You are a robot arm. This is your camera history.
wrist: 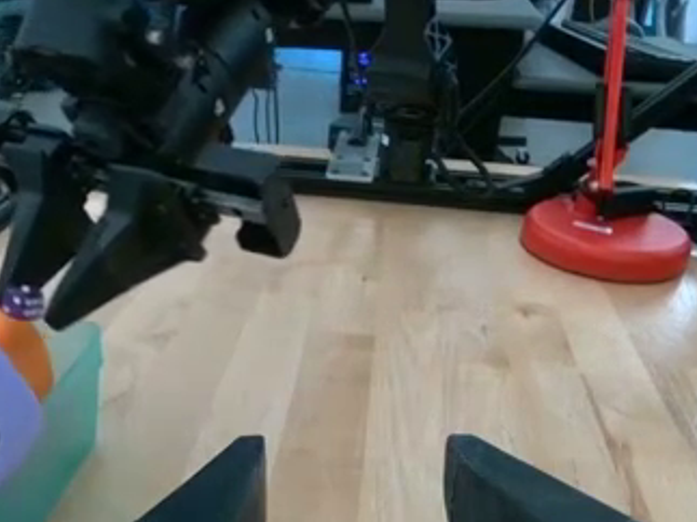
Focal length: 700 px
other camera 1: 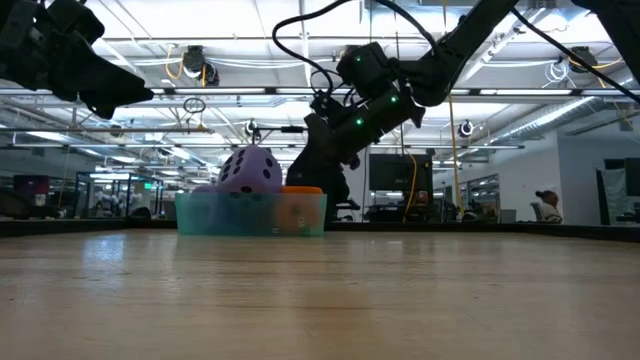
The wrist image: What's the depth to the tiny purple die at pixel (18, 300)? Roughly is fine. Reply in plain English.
Seen from the camera, the tiny purple die at pixel (18, 300) lies at a depth of 0.32 meters.

